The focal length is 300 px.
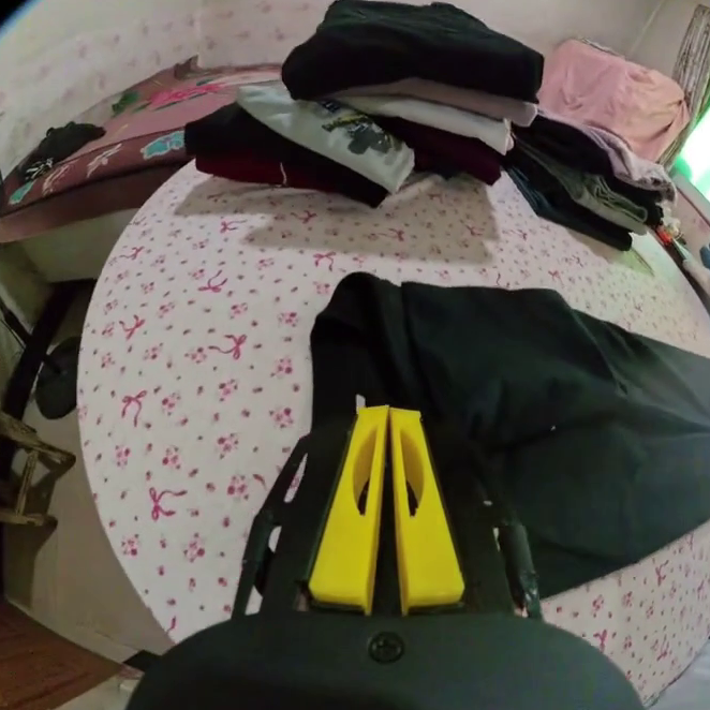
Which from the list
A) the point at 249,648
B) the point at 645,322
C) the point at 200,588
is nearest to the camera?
the point at 249,648

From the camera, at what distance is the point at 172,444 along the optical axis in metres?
0.23

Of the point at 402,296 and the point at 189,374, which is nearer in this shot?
the point at 189,374

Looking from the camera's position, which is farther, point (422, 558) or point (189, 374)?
point (189, 374)

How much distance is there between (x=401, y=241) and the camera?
392 mm

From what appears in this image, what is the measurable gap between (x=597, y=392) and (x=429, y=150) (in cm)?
46.1

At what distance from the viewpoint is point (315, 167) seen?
372 mm

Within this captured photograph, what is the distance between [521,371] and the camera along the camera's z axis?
29.5 cm

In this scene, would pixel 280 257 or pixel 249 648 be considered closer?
pixel 249 648

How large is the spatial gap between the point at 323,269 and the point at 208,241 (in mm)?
163

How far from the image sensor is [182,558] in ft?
0.59

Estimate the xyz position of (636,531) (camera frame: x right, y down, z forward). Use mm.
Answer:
(311, 180, 196)

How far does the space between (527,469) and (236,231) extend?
0.44 metres

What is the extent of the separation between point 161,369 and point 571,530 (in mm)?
424

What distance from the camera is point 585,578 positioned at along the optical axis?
0.17 m

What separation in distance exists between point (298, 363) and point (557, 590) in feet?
1.05

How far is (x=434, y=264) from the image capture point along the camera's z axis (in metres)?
0.37

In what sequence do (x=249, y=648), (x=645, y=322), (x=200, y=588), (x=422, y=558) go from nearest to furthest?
1. (x=249, y=648)
2. (x=422, y=558)
3. (x=200, y=588)
4. (x=645, y=322)

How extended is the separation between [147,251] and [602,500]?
626 millimetres

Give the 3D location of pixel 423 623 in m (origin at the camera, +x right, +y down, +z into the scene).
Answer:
(0.011, 0.049, 0.039)

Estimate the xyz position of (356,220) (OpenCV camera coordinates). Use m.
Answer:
(-0.001, -0.189, 0.408)

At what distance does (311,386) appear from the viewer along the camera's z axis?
10.50 inches

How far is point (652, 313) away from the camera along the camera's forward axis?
0.42 metres
